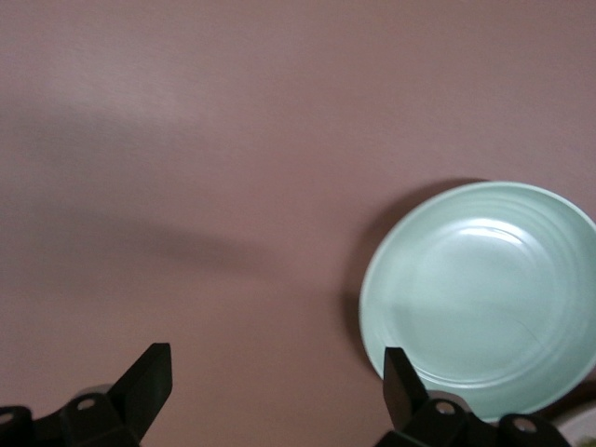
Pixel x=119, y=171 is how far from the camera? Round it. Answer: 29 cm.
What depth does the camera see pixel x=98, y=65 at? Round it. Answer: 28 cm.
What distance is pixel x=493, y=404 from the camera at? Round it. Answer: 30 cm.
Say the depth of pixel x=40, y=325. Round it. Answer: 32 cm.
